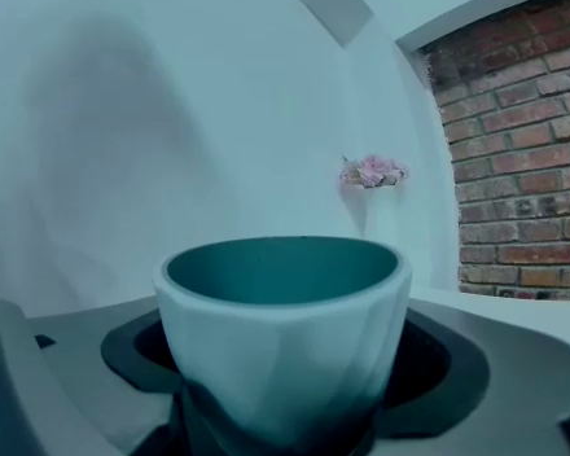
Q: Depth check: which is nearer the camera, pixel (209, 196) or pixel (432, 214)?
A: pixel (209, 196)
Q: Looking at this photo, what's the depth of pixel (320, 213) (inches)? A rough figure will do.
A: 16
Q: Which is farther away in this picture, pixel (196, 167) or pixel (356, 79)?
A: pixel (356, 79)
